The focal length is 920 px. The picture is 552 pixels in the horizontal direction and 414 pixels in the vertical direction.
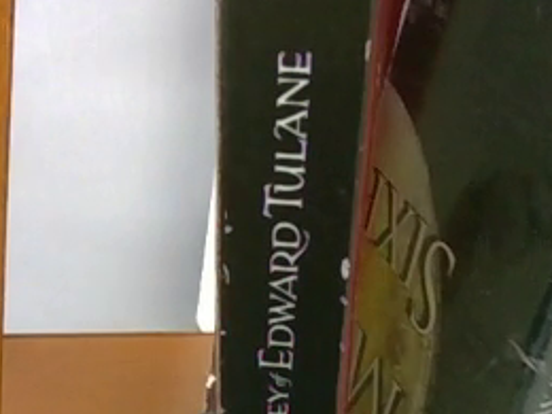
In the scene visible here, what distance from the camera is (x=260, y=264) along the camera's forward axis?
0.287ft

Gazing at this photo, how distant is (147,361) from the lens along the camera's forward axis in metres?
0.347

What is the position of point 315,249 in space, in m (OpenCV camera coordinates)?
(0.004, 0.004, 0.087)

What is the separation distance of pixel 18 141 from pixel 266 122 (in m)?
0.547

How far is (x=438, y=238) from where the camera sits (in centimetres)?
18.6

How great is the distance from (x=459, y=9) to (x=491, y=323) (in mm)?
61

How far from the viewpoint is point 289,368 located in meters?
0.093

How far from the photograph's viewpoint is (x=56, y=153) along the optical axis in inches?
24.06

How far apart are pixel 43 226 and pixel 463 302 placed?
1.604ft

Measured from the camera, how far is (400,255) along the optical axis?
0.656 ft

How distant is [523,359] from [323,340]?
0.266 ft

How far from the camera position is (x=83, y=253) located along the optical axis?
0.640 meters

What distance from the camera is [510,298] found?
0.164m

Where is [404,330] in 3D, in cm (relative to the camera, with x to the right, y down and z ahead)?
(2.8, 2.7, 19.6)

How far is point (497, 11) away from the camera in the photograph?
17.1 cm

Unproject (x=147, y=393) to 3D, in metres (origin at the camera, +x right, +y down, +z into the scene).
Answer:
(-0.046, 0.067, 0.327)
